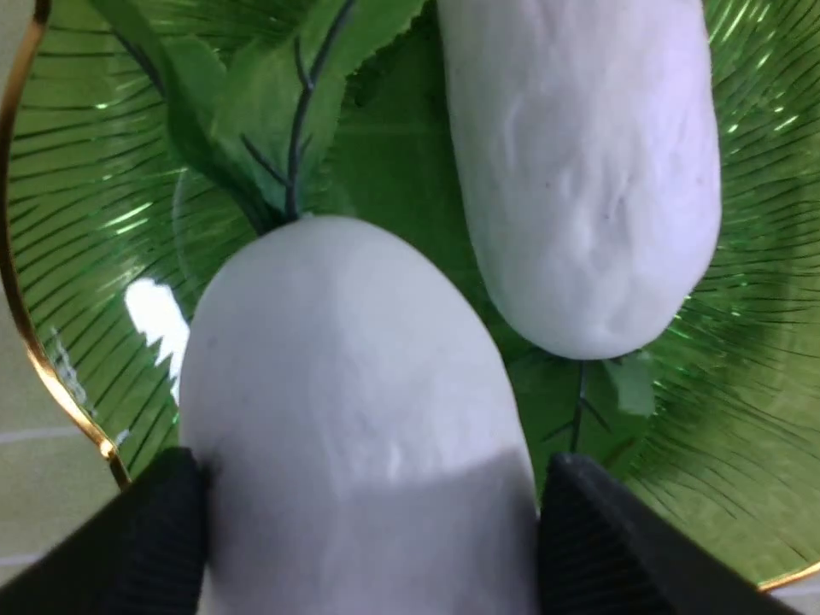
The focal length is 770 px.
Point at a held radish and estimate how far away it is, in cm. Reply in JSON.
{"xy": [354, 385], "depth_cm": 10.1}
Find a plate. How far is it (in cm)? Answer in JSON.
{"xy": [790, 341], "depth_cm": 23.1}
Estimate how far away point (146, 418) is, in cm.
18.2
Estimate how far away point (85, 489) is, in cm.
21.6
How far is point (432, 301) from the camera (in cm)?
11.5
